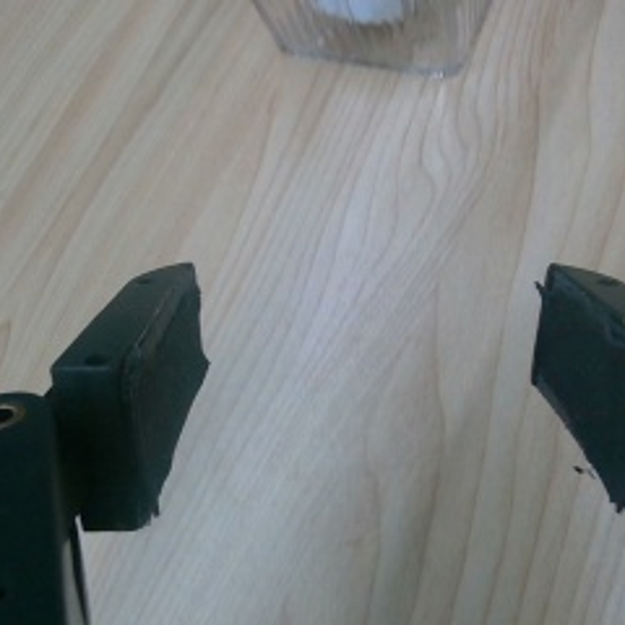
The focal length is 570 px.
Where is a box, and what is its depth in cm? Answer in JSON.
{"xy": [376, 32], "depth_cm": 19.8}
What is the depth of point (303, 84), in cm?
22.7
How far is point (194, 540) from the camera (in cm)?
18.2
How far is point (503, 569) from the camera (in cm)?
15.4
